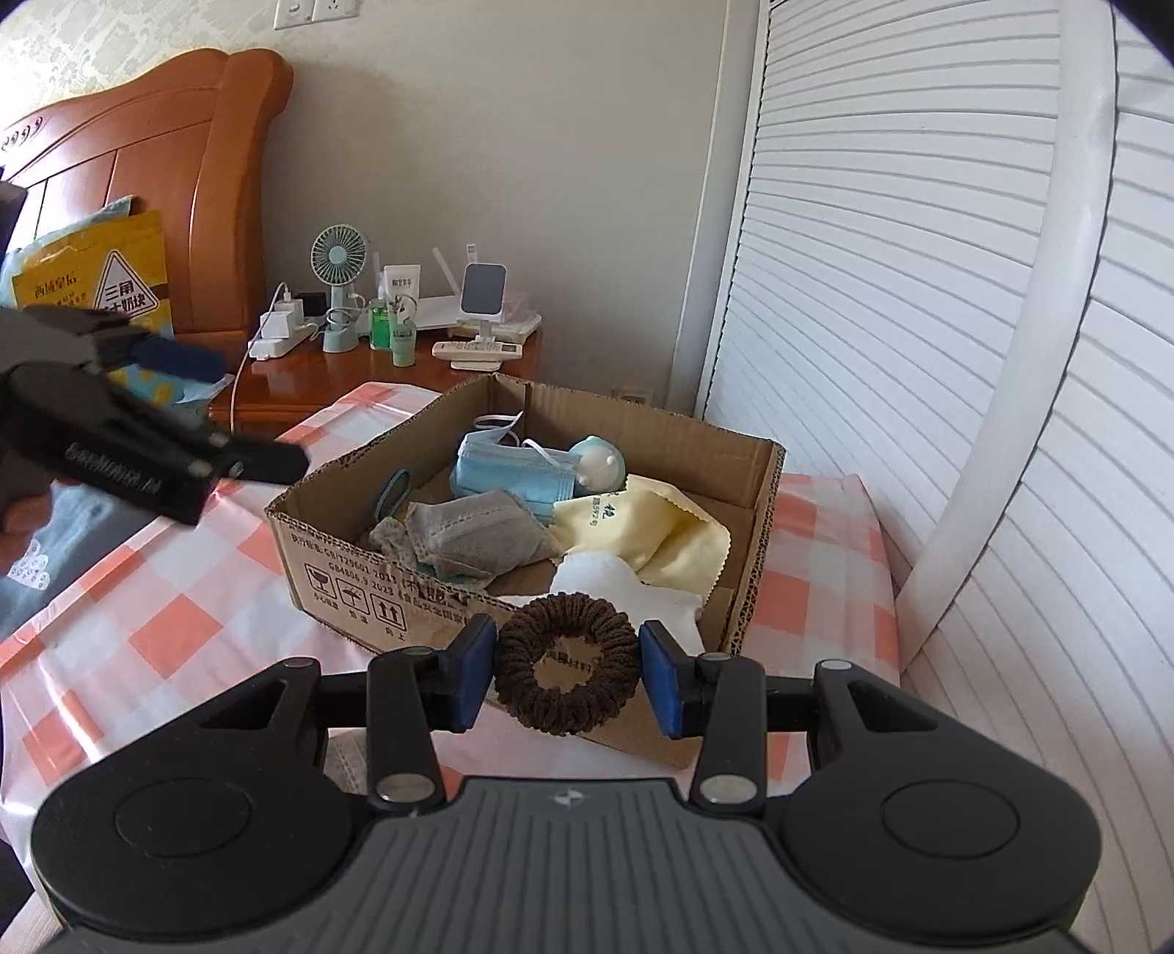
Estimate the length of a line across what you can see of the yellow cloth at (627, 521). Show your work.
Actual size ≈ 11.0 cm
Opposite edges: (569, 500), (726, 559)
Size in pixels = √((726 − 569)² + (559 − 500)²) = 168 px
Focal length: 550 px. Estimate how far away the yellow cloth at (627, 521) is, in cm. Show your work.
Depth = focal length × actual size / size in pixels = 550 × 11.0 / 168 = 36.0 cm
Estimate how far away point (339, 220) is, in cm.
89.3
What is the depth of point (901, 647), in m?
0.358
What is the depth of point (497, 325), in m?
0.865
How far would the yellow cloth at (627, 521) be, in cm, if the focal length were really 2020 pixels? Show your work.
Depth = focal length × actual size / size in pixels = 2020 × 11.0 / 168 = 132.3 cm
